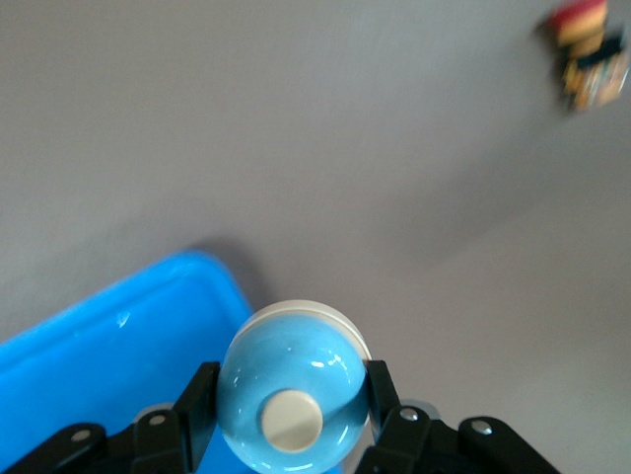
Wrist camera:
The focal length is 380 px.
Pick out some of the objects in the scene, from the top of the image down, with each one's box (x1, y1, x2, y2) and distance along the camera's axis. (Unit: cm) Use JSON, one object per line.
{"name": "small colorful toy", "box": [548, 0, 630, 111], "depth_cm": 28.5}
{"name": "blue plastic tray", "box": [0, 253, 251, 474], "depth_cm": 33.0}

